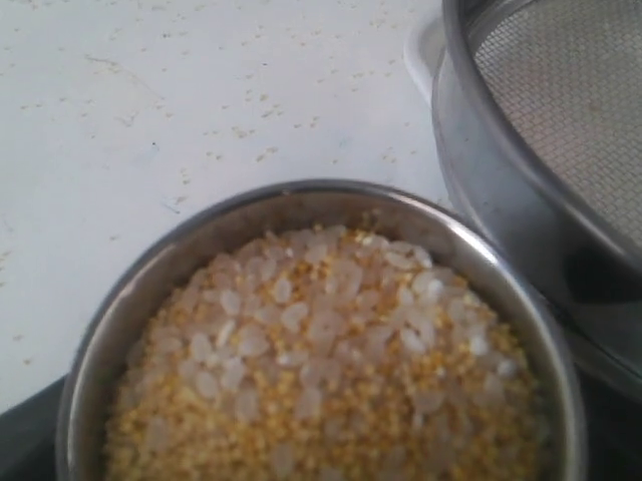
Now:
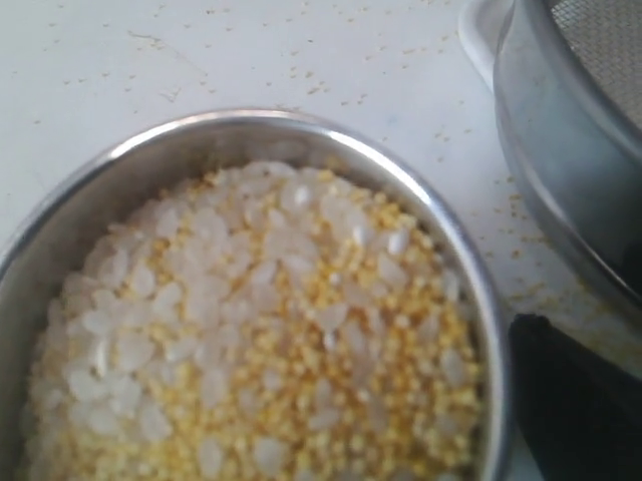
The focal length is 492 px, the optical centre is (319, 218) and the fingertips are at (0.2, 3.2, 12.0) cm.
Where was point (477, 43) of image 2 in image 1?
[420, 68]
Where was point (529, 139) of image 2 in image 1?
[460, 163]
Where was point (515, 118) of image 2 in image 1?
[449, 141]
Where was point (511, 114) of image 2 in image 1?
[445, 139]
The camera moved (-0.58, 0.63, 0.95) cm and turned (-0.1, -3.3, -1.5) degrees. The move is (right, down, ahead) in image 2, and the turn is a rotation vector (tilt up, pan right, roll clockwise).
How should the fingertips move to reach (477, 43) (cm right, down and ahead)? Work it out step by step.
In image 1: (420, 68)
Lens distortion: small
Without the rotation = (420, 68) rotated by (0.1, 3.3, 1.5) degrees = (454, 68)
Shift in y = 68 - 43 = 25 px
Pixels from centre = 68 - 218 = -150 px
Depth = (focal length * move down - pixels from centre * move ahead) / shift = (492 * 0.63 - (-150) * 0.95) / 25 = (309.96 - (-142.5)) / 25 = 452.46 / 25 = 18.1 cm
Right of the camera = (x - centre x) * depth / focal length = (477 - 319) * 18.1 / 492 = 5.8 cm
Down from the camera = (y - centre y) * depth / focal length = (43 - 218) * 18.1 / 492 = -6.4 cm
Offset = (right, down, depth) - fingertips = (5.8, -6.4, 18.1) - (0.2, 3.2, 12.0) = (5.6, -9.6, 6.1) cm
Between the fingers? no
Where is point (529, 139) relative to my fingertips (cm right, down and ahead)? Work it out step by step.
In image 1: (460, 163)
Lens distortion: small
Without the rotation = (460, 163) rotated by (0.1, 3.3, 1.5) degrees = (493, 165)
Shift in x = 493 - 529 = -36 px
Pixels from centre = 493 - 319 = 174 px
Depth = (focal length * move right - pixels from centre * move ahead) / shift = (492 * (-0.58) - 174 * 0.95) / (-36) = (-285.36 - 165.3) / (-36) = -450.66 / (-36) = 12.5 cm
Right of the camera = (x - centre x) * depth / focal length = (529 - 319) * 12.5 / 492 = 5.3 cm
Down from the camera = (y - centre y) * depth / focal length = (139 - 218) * 12.5 / 492 = -2.0 cm
Offset = (right, down, depth) - fingertips = (5.3, -2.0, 12.5) - (0.2, 3.2, 12.0) = (5.1, -5.2, 0.5) cm
Between the fingers? no
